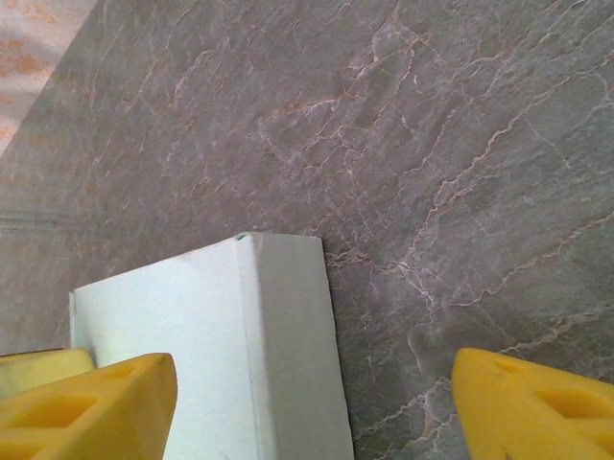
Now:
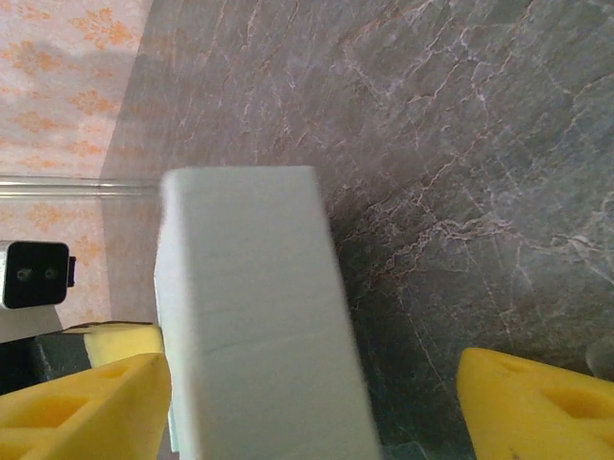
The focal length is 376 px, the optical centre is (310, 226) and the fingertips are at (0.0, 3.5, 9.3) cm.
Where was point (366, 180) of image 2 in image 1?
[271, 223]
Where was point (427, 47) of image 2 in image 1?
[317, 133]
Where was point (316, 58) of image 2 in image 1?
[235, 126]
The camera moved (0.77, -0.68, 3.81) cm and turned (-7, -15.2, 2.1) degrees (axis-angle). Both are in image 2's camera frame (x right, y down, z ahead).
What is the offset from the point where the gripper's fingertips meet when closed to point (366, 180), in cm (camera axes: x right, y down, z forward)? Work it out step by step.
In image 1: (271, 223)
Lens distortion: small
Corrected for the turn = (271, 223) rotated by (7, 15.2, -2.1) degrees = (371, 176)
Shift in x = 371 - 366 = 5 px, too small to triangulate
Estimated depth ≈ 13.1 cm
Right of the camera = (x - centre x) × depth / focal length = (366 - 310) × 13.1 / 376 = 2.0 cm
Down from the camera = (y - centre y) × depth / focal length = (180 - 226) × 13.1 / 376 = -1.6 cm
Offset = (right, down, depth) - fingertips = (2.0, -1.6, 13.1) - (0.0, 3.5, 9.3) = (2.0, -5.1, 3.8) cm
Between the fingers? no
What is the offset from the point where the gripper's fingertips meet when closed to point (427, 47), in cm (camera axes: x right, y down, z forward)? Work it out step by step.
In image 1: (317, 133)
Lens distortion: small
Corrected for the turn = (317, 133) rotated by (7, 15.2, -2.1) degrees = (418, 75)
Shift in y = 75 - 47 = 28 px
Pixels from centre = 75 - 226 = -151 px
Depth = (focal length × move down - pixels from centre × move ahead) / shift = (376 × (-0.68) - (-151) × 3.81) / 28 = (-255.68 - (-575.31)) / 28 = 319.63 / 28 = 11.4 cm
Right of the camera = (x - centre x) × depth / focal length = (427 - 310) × 11.4 / 376 = 3.5 cm
Down from the camera = (y - centre y) × depth / focal length = (47 - 226) × 11.4 / 376 = -5.4 cm
Offset = (right, down, depth) - fingertips = (3.5, -5.4, 11.4) - (0.0, 3.5, 9.3) = (3.5, -8.9, 2.1) cm
Between the fingers? no
